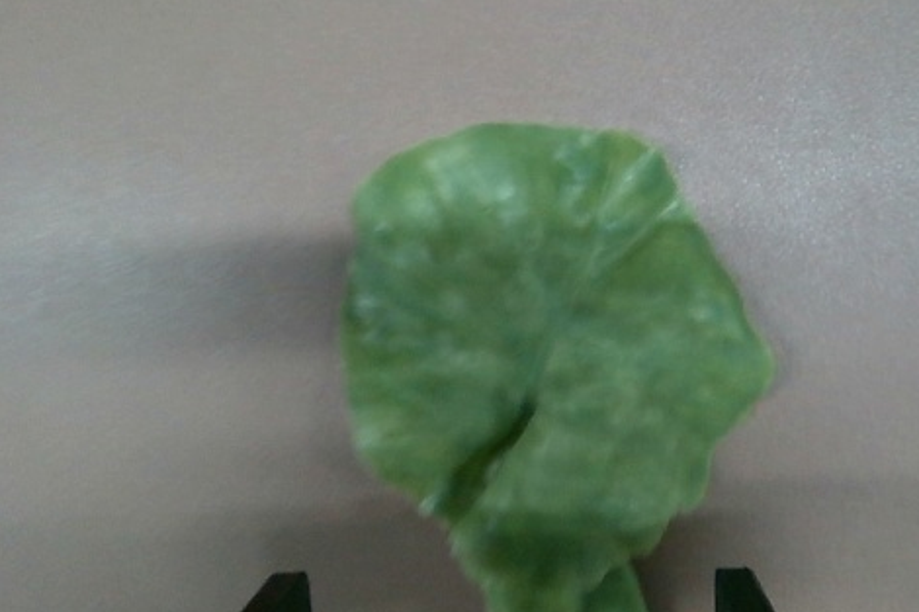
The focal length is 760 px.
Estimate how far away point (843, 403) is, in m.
0.188
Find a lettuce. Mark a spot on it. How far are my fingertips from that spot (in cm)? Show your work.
Where the fingertips would meet: pixel (513, 587), depth ≈ 16.4 cm
Lettuce: pixel (542, 407), depth ≈ 18.6 cm
Forward = object depth - fingertip depth = 18.6 - 16.4 = 2.2 cm
Right of the fingertips ≈ 0.6 cm
Down from the fingertips ≈ -3.6 cm
Straight-line distance = sqrt(forward^2 + right^2 + down^2) = sqrt(2.2^2 + 0.6^2 + (-3.6)^2) = 4.3 cm
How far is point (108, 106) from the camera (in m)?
0.193
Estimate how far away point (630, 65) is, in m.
0.184
